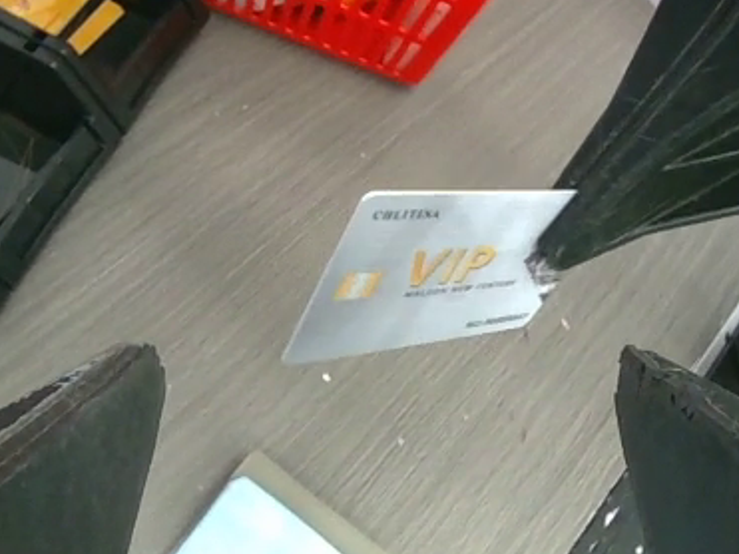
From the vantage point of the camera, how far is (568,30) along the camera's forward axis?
2.288 feet

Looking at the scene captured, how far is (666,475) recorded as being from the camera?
0.387ft

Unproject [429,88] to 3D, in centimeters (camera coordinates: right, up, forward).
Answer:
(4.8, 15.0, 62.1)

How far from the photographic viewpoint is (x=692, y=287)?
2.028 ft

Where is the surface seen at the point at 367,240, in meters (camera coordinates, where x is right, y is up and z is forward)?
(0.000, 0.008, 0.166)

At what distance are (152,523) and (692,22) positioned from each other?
38.3 centimetres

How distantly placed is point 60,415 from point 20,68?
16.15 inches

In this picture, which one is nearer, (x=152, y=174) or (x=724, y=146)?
(x=724, y=146)

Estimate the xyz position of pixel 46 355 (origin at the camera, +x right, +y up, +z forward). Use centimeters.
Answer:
(-18.6, -4.5, 45.9)

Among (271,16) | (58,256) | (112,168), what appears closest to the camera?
(58,256)

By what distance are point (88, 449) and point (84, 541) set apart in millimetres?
13

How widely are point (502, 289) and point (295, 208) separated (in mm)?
347

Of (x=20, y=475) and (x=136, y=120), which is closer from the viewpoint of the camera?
(x=20, y=475)

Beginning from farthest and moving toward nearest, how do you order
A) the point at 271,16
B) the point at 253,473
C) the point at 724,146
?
the point at 271,16 → the point at 253,473 → the point at 724,146

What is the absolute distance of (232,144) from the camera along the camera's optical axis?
1.803ft

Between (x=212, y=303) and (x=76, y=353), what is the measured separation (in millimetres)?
85

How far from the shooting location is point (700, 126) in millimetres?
173

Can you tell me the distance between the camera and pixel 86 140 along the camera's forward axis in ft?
1.562

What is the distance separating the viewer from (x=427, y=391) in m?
0.517

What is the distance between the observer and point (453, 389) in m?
0.524

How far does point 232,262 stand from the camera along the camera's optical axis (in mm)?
515

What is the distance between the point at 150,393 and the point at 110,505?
0.083 ft

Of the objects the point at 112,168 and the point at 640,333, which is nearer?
the point at 112,168
